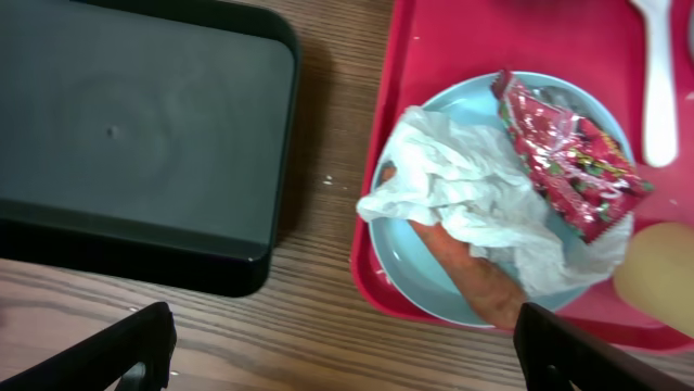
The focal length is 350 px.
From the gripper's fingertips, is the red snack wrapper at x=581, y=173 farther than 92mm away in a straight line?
yes

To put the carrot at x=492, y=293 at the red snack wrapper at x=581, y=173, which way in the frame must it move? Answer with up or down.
up

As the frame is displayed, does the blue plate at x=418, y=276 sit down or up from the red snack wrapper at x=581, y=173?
down

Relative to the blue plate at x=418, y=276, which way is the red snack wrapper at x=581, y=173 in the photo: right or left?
right

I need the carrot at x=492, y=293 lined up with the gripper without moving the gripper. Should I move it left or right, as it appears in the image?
left

